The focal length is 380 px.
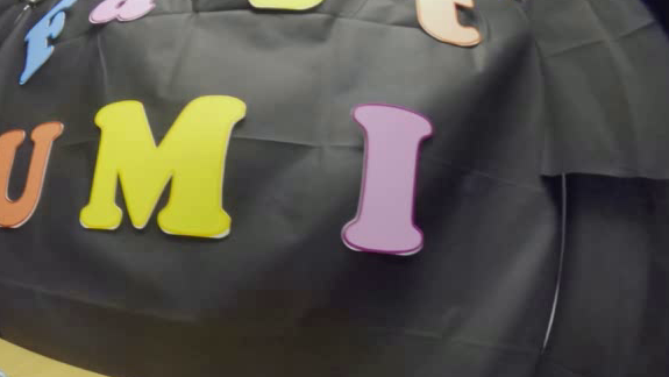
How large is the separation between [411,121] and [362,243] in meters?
0.30

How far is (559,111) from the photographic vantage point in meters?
0.86

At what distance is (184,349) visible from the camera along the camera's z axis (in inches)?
26.57

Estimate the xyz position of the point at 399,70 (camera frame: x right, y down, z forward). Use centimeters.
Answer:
(14.5, -30.6, 81.0)

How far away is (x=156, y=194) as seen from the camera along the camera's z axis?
2.376 ft

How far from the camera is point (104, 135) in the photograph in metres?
0.73

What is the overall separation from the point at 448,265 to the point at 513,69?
60.1 cm

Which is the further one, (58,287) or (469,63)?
(469,63)

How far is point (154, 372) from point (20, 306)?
416 millimetres

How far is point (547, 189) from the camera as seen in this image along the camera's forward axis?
827 millimetres

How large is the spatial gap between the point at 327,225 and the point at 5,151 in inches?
33.46

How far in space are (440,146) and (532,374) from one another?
2.107ft

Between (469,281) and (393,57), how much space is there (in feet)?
1.87

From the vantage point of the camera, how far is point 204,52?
790 millimetres

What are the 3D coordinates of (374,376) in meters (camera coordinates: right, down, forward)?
(0.093, 0.431, 0.702)

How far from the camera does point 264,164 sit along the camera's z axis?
2.446ft

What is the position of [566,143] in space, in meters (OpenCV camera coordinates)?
(0.563, -0.179, 0.830)

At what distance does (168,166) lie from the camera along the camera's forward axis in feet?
2.41

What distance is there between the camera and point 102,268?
0.69 m
